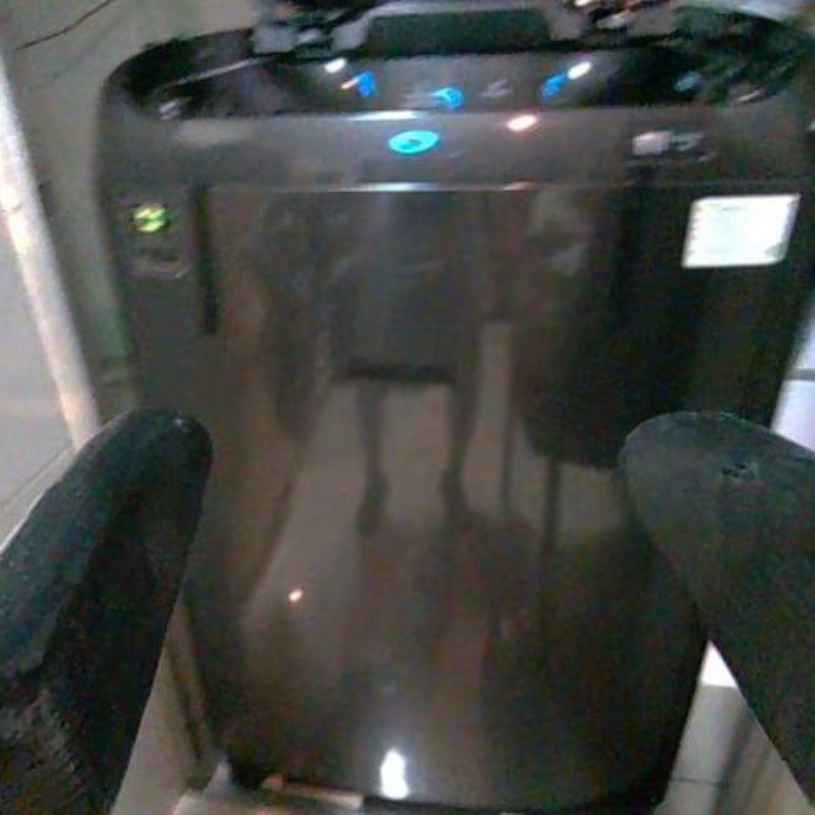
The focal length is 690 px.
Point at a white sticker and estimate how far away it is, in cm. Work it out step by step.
Location: (741, 230)
Endpoints: (687, 233), (792, 229)
Apparent span = √((792 − 687)² + (233 − 229)²) = 105 px
Actual span ≈ 6.6 cm
Depth = focal length × actual span / apparent span = 690 × 6.6 / 105 = 43.4 cm
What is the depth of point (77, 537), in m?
0.07
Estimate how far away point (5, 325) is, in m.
0.53
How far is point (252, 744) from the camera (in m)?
0.83
